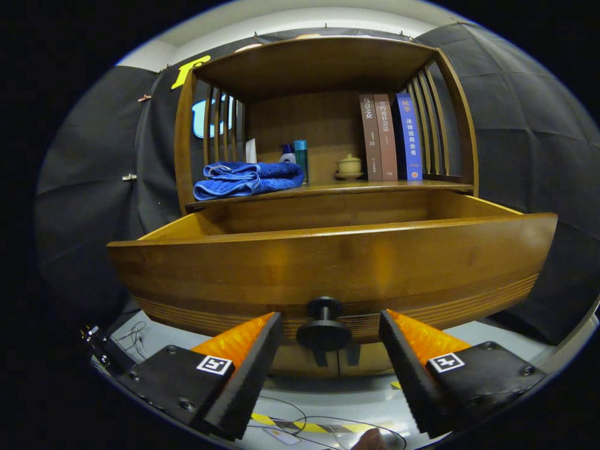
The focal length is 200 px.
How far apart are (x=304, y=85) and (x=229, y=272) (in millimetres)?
640

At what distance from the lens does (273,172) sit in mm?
364

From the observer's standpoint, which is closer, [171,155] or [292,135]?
[292,135]

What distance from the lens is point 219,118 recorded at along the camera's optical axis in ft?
1.45

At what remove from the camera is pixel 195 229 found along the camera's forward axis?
1.117 ft

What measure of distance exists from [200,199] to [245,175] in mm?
113

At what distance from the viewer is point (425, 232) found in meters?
0.12

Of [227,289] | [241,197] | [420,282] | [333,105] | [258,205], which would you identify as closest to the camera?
[420,282]

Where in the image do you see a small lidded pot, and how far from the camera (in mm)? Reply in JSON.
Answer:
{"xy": [349, 166], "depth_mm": 519}

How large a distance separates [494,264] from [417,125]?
47.2cm

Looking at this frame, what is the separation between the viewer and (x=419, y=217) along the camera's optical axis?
39.8cm

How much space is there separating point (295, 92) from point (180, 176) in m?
0.49

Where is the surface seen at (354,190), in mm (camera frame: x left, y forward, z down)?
(-79, 291, -59)

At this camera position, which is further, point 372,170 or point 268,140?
point 268,140

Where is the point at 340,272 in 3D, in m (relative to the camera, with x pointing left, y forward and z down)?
(-0.028, 0.139, 0.039)

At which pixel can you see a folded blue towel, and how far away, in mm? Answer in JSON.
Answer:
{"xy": [245, 178], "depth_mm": 340}

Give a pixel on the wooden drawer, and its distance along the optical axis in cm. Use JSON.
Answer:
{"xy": [333, 262], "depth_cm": 13.7}

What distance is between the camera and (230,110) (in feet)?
1.66

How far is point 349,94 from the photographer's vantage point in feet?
1.75

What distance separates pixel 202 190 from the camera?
0.38 m
